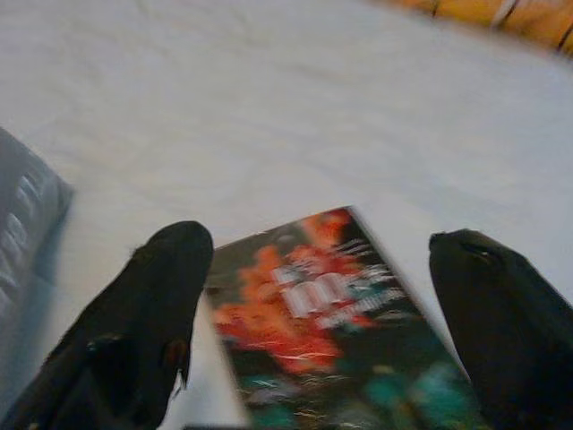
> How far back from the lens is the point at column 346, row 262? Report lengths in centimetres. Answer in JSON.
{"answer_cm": 28.9}
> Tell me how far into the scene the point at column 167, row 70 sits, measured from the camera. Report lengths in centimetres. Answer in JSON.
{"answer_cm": 50.3}
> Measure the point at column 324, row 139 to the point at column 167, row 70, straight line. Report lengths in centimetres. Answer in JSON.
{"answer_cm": 25.2}
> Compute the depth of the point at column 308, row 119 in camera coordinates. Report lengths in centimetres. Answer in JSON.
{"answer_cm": 44.9}
